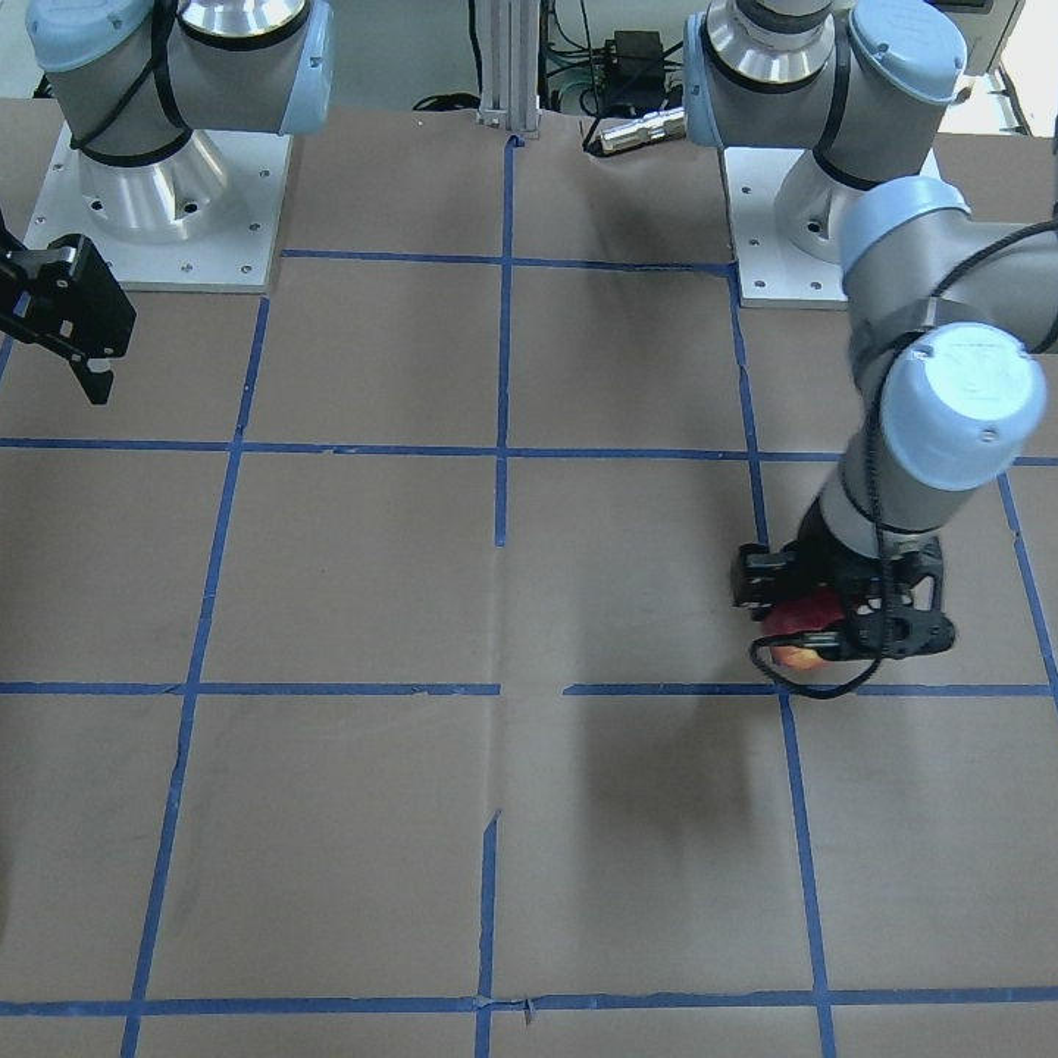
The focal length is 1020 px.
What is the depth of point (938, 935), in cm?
77.0
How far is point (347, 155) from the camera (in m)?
1.162
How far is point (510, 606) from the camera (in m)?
0.893
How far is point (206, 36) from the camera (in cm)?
87.4
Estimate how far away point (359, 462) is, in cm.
95.6
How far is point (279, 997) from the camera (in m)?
0.729
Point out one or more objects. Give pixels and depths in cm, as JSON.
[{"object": "black power adapter", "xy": [635, 60], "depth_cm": 222.9}, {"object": "aluminium frame post", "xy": [509, 28], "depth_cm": 108.7}, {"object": "silver cylindrical connector", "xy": [656, 128], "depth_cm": 117.7}]
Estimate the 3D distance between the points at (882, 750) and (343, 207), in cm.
78.7
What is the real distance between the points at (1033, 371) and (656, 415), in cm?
50.5
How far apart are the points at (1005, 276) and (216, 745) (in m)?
0.662
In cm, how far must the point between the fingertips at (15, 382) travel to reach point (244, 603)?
35.0
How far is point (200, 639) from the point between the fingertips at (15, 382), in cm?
35.1
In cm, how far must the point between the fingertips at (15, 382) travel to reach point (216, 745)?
36.3
